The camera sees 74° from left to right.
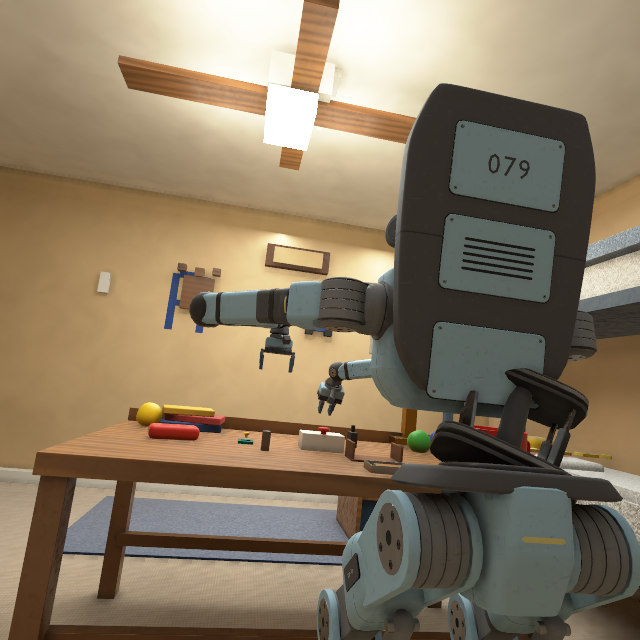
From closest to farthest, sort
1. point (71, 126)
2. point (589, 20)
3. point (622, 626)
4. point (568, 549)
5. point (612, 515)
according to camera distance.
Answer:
point (568, 549) < point (612, 515) < point (589, 20) < point (622, 626) < point (71, 126)

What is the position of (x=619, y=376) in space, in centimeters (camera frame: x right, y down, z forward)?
(195.1, 36.8, 276.8)

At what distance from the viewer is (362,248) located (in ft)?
13.755

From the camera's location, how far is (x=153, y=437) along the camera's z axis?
152.8 centimetres

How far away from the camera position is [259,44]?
6.807 feet

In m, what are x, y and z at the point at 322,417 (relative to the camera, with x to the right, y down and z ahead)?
(0.023, 0.895, 3.901)

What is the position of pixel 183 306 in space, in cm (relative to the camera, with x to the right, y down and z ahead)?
(-121.1, -12.0, 377.0)

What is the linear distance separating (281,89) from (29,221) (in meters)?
2.956

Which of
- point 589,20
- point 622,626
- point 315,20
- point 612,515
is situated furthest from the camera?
point 622,626

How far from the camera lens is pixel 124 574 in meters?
2.051

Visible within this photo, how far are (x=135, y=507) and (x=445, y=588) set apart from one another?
2.899 meters

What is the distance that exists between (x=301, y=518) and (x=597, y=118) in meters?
3.179

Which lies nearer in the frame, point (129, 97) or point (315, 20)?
point (315, 20)

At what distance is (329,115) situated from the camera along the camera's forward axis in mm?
2177

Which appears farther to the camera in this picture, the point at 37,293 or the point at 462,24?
the point at 37,293

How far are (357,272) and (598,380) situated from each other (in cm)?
216.3

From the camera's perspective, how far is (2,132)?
3.159 metres

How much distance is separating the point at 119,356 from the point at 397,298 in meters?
3.420

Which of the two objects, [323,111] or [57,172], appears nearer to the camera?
[323,111]

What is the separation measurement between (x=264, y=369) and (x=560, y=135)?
3.251m

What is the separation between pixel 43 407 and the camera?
3527mm

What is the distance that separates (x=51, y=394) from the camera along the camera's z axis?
3.551m

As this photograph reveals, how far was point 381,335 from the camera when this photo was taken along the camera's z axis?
0.937 metres
